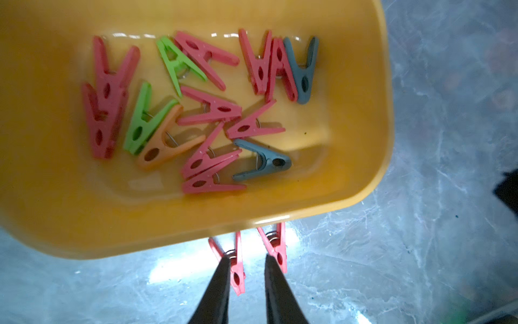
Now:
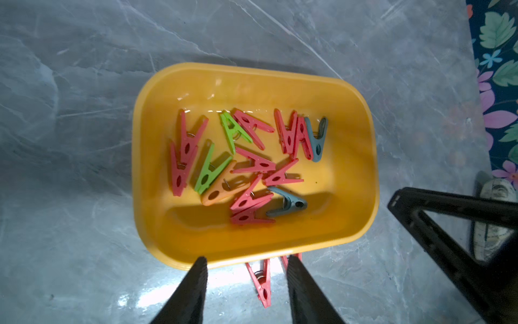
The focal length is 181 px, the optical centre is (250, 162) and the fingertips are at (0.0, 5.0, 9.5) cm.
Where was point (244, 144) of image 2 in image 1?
[197, 83]
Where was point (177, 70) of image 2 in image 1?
out of view
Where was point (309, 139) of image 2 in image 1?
[292, 70]
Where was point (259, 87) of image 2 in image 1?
out of view
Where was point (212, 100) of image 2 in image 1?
[141, 19]
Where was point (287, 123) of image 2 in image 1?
[258, 50]
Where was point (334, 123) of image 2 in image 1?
[328, 45]
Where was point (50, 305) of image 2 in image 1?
out of view
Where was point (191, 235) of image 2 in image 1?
[125, 209]
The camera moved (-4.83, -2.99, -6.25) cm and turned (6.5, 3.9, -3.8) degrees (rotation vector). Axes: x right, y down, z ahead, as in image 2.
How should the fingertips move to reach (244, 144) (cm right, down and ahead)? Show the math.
In image 1: (197, 83)
Lens distortion: small
Without the rotation = (197, 83) rotated by (-6.5, -3.9, 3.8) degrees = (191, 101)
Parallax in x = 191 − 244 = -53 px
Pixels from centre = 191 − 250 = -59 px
Depth = (focal length × move right − pixels from centre × move ahead) / parallax = (181 × (-4.83) − (-59) × (-6.25)) / (-53) = (-874.23 − 368.75) / (-53) = -1242.98 / (-53) = 23.5 cm
Right of the camera = (x − centre x) × depth / focal length = (244 − 250) × 23.5 / 181 = -0.8 cm
Down from the camera = (y − centre y) × depth / focal length = (144 − 162) × 23.5 / 181 = -2.3 cm
Offset = (right, down, depth) − fingertips = (-0.8, -2.3, 23.5) − (0.0, 5.0, 9.5) = (-0.8, -7.3, 14.0) cm
Would closing now pinch that exact spot? no
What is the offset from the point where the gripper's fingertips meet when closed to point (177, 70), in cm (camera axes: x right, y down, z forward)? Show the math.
In image 1: out of view, so can't triangulate
Depth ≈ 15.7 cm
Right of the camera ≈ -6.4 cm
Down from the camera ≈ -7.5 cm
Offset = (right, down, depth) − fingertips = (-6.4, -7.5, 15.7) − (0.0, 5.0, 9.5) = (-6.4, -12.5, 6.2) cm
Would closing now pinch that exact spot? no
